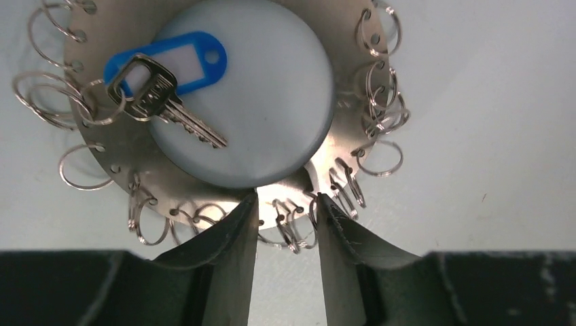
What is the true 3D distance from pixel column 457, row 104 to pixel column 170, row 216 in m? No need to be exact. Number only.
0.16
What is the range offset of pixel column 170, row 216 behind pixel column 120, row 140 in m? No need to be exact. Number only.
0.02
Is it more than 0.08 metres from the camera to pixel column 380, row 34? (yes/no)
Yes.
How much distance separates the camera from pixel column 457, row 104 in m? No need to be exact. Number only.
0.15
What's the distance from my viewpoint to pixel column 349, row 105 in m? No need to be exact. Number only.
0.14
